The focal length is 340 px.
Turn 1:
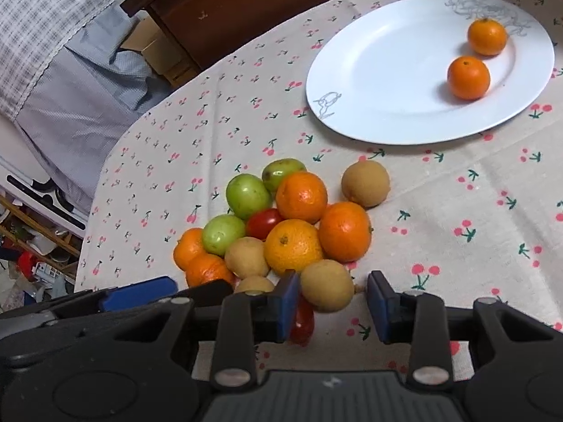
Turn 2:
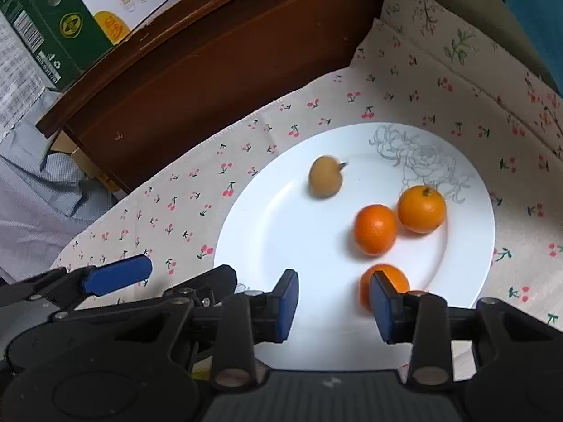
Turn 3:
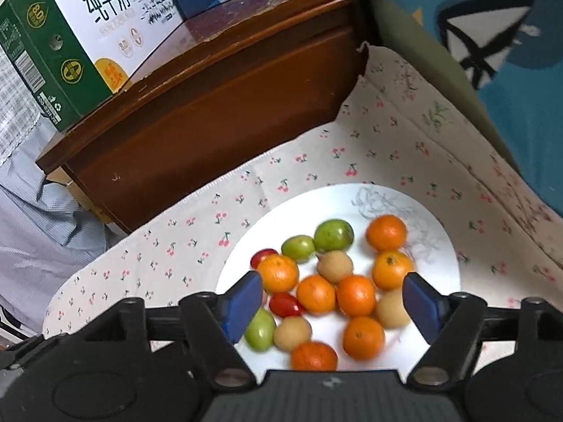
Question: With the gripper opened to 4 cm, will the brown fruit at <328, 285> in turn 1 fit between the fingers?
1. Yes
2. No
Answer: 1

